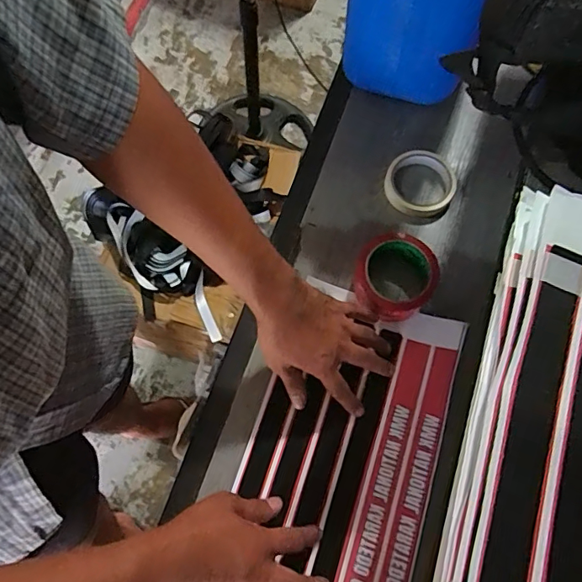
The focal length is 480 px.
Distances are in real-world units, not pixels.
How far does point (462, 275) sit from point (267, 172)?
675 mm

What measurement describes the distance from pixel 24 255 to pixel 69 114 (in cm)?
9.7

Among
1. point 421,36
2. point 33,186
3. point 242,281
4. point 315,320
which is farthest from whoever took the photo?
point 421,36

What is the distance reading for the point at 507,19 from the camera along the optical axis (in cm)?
28.9

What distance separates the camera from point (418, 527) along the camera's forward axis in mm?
519

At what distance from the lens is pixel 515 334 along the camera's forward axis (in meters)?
0.268

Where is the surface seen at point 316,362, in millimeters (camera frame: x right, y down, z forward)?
(27, 74, 499)

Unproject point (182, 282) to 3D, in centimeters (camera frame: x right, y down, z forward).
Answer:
(-23.3, -1.9, 102.2)

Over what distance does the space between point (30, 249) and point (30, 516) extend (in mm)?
367

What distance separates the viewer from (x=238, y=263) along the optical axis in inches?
16.89

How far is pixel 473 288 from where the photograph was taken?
1.977 ft

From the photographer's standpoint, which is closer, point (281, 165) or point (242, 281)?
point (242, 281)

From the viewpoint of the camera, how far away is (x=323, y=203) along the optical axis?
66.7 centimetres

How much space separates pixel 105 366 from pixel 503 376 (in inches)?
17.90

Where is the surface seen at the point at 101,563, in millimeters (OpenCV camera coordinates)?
(-148, 212, 372)

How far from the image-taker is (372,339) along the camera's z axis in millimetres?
548

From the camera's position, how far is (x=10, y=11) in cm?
25.6

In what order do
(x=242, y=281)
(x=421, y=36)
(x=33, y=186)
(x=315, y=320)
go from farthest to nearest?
(x=421, y=36) > (x=315, y=320) > (x=242, y=281) > (x=33, y=186)

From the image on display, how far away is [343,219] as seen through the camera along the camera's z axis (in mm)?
656

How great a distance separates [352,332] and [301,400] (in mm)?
98

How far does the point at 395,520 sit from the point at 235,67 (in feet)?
5.632

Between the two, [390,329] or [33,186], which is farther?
[390,329]

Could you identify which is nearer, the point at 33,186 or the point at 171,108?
the point at 33,186
